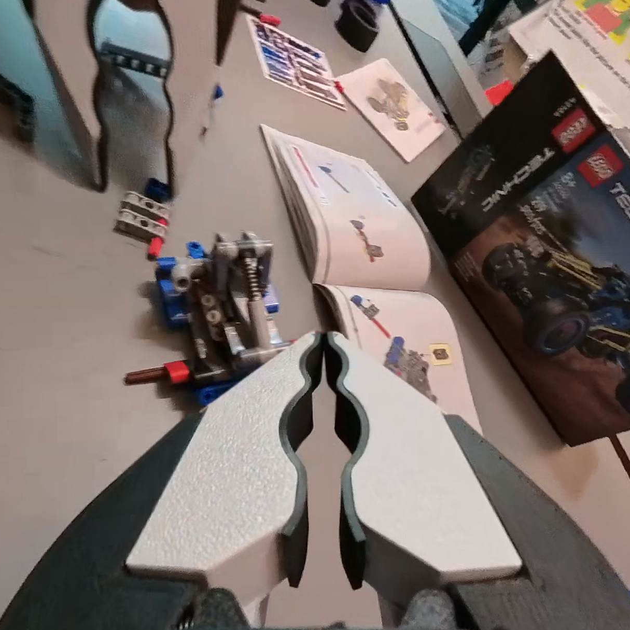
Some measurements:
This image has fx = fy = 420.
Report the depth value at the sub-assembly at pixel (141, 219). 8.7 inches.
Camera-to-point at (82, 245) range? 8.0 inches from the camera.
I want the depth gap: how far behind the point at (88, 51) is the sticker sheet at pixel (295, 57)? My estimate is 8.4 inches.
